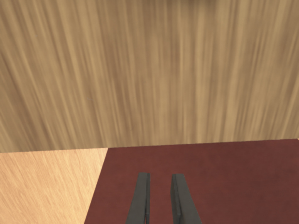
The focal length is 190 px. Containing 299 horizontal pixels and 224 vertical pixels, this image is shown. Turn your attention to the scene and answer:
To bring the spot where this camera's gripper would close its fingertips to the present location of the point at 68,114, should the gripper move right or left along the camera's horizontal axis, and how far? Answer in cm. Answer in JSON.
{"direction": "left", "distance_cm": 8.6}

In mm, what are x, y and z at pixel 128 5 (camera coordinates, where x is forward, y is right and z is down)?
(141, -15, -78)

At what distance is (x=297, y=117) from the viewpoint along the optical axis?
183 mm

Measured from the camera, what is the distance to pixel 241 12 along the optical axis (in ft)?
0.466

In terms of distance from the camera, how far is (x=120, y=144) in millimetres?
200

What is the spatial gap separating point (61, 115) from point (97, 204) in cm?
38.0

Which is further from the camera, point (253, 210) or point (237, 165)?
point (237, 165)

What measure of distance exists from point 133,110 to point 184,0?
9.9 cm

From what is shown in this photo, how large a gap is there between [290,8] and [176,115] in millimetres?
118

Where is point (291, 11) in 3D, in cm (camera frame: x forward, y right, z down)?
(14.1, 10.4, -7.4)

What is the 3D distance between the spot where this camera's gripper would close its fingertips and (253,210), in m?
0.421

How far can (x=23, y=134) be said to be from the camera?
0.196 m

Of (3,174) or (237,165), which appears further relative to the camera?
(3,174)

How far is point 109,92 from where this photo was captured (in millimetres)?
173

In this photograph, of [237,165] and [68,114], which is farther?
[237,165]

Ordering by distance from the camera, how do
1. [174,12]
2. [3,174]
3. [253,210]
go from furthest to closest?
1. [3,174]
2. [253,210]
3. [174,12]

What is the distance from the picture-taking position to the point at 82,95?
17.5cm

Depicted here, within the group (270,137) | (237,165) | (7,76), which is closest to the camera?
(7,76)

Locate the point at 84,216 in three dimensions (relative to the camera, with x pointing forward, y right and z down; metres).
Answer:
(1.660, -0.557, 0.905)

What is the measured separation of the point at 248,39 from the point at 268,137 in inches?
4.04

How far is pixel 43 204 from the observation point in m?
1.590

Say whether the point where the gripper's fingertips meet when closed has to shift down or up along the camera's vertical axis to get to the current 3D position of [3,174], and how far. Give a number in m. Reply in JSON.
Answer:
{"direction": "down", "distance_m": 0.417}

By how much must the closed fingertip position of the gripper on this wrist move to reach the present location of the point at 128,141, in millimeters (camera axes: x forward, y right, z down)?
(62, -29, -20)

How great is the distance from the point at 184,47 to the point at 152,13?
0.035 metres

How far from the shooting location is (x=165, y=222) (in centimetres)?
43.0

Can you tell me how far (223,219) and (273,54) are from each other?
40.0cm

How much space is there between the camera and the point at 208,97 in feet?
0.571
